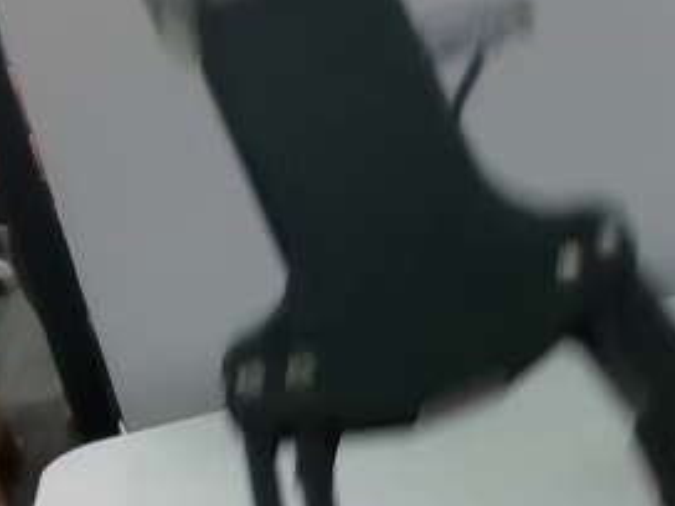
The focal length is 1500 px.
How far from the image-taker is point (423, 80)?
385 millimetres

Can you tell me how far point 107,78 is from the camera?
2.564ft

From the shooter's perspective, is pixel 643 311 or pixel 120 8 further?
pixel 120 8

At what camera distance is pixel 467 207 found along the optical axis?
0.384m

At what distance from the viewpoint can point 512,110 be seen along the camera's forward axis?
78.5 centimetres

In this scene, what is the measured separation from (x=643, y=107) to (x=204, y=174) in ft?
0.760

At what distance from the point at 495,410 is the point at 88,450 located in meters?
0.219

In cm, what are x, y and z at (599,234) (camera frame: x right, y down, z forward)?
(6.8, -0.5, 39.1)

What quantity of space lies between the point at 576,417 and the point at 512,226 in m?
0.320

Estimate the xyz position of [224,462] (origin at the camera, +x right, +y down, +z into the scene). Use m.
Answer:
(-0.055, 0.103, 0.733)

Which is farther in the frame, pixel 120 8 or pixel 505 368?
pixel 120 8

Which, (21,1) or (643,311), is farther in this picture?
(21,1)

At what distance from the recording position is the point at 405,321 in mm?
385

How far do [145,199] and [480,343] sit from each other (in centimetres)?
44.4

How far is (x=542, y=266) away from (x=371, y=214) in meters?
0.046

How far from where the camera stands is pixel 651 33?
0.770 metres

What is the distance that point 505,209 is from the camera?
15.17 inches

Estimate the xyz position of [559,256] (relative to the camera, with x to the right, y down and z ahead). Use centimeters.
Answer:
(5.7, 0.1, 38.7)

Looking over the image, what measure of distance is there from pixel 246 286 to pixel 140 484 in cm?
13.7

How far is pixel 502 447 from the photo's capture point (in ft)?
2.218

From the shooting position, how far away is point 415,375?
15.15 inches
